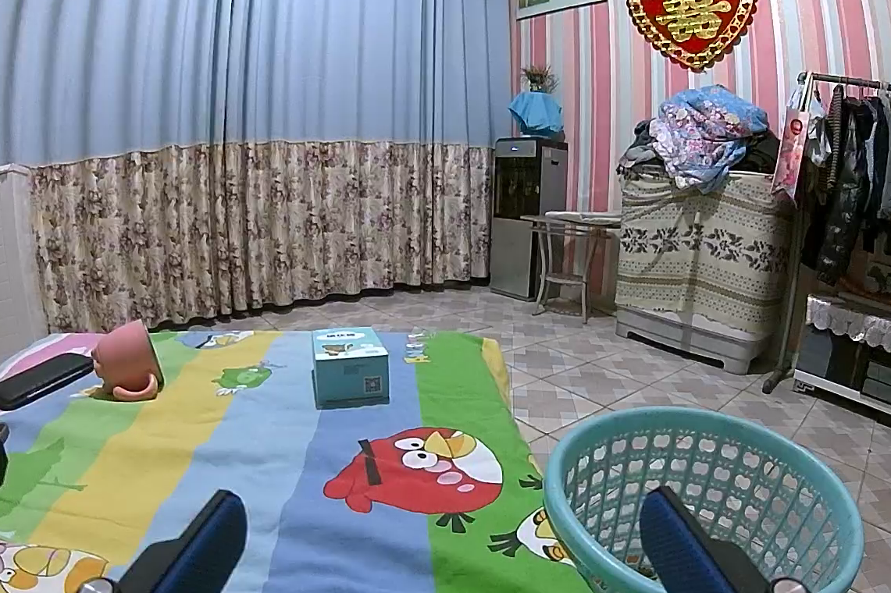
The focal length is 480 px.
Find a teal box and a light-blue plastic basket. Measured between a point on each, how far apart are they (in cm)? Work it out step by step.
Teal box: at (350, 356), depth ~ 44.9 cm
Light-blue plastic basket: at (753, 487), depth ~ 36.1 cm
Offset in the image plane ~ 39.1 cm
Depth offset = 44.9 - 36.1 = 8.8 cm
Total distance = sqrt(offset in the image plane**2 + depth offset**2) = sqrt(39.1**2 + 8.8**2) = 40.1 cm
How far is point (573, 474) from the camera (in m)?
0.356
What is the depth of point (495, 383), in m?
0.531
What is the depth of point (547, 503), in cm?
29.1
